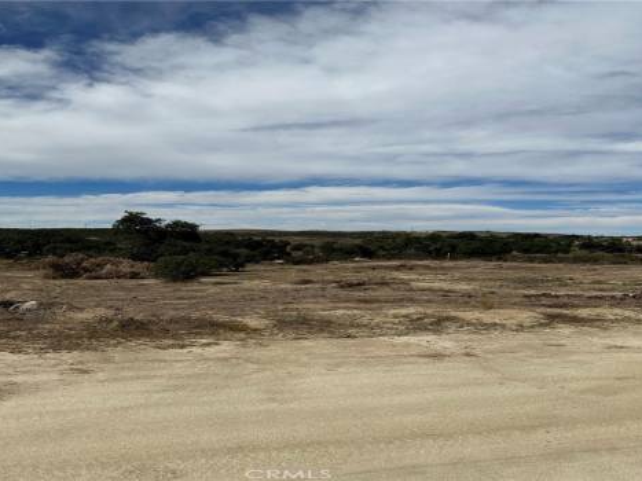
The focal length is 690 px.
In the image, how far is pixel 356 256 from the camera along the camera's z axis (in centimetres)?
5400

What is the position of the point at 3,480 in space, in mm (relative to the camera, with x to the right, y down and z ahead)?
(-2465, 1862, 5385)

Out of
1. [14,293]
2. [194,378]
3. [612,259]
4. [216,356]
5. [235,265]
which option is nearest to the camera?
[194,378]

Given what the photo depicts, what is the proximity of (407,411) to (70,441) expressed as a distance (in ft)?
11.2

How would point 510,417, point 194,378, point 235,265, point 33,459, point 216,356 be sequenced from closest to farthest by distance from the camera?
point 33,459, point 510,417, point 194,378, point 216,356, point 235,265

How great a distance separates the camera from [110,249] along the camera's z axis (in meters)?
45.7

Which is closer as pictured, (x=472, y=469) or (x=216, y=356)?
(x=472, y=469)

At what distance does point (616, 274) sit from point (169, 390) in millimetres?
30172

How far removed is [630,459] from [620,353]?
17.8ft

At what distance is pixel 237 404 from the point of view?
25.1 ft

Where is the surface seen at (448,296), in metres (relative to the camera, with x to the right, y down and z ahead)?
(3.91, 1.71, 21.23)

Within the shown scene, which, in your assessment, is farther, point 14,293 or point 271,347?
point 14,293

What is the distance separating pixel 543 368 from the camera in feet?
32.2

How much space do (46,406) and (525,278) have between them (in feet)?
86.9

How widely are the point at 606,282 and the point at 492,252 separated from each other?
27.8 meters

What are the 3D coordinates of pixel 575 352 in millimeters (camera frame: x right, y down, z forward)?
(4131, 1821, 11261)

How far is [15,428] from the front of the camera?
662 cm

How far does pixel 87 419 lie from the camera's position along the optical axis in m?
6.95

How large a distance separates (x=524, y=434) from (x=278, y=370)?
3769 millimetres

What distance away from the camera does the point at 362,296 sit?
68.7 feet

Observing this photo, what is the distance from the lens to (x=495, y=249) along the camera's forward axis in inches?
2253

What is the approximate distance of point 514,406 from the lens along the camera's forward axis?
778cm
